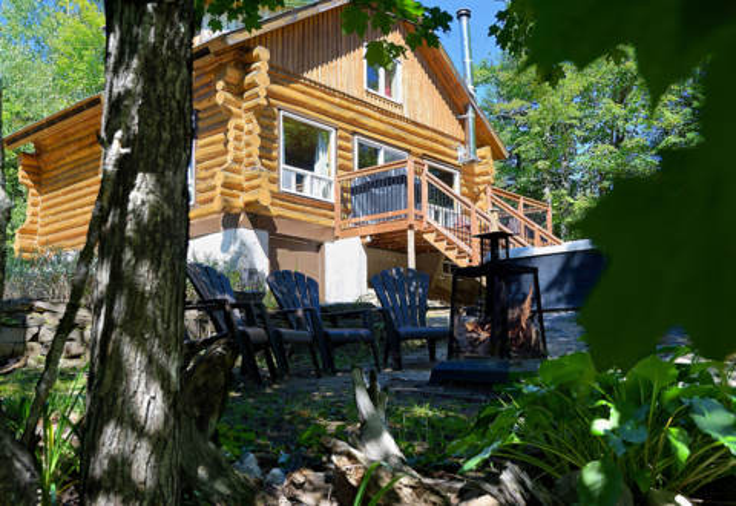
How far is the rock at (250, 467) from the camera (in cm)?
235.7
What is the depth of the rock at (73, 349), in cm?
616.2
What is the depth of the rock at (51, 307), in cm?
645.7
